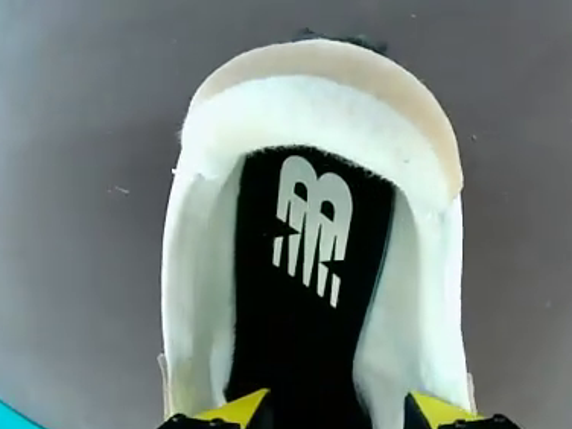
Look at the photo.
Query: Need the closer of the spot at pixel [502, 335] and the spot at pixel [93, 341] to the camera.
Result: The spot at pixel [502, 335]
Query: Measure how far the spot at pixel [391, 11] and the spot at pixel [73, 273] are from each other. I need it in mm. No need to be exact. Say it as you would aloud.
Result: Two hundred sixty millimetres
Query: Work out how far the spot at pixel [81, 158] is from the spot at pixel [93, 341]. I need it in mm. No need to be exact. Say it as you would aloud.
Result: One hundred thirty-eight millimetres
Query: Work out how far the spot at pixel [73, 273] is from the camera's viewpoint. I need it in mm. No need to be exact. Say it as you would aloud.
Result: One hundred ninety-nine millimetres
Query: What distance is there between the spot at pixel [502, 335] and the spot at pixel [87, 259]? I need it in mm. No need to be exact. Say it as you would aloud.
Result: Two hundred eighty-three millimetres
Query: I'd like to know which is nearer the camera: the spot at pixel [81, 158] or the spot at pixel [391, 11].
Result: The spot at pixel [391, 11]
